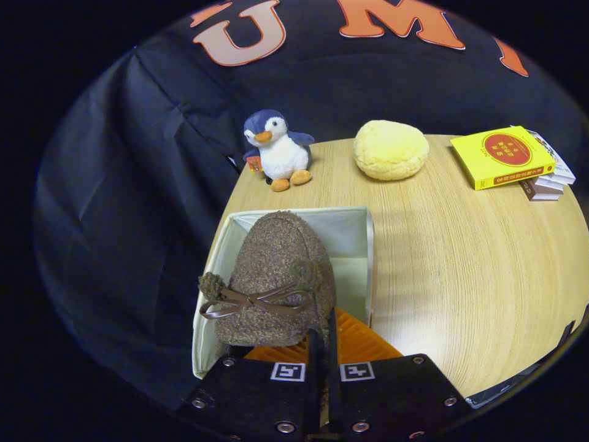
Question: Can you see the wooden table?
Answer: yes

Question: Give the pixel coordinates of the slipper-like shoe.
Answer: column 278, row 279

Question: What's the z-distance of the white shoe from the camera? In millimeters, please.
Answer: This photo doesn't show any white shoe.

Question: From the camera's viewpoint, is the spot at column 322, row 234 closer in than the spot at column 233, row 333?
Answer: no

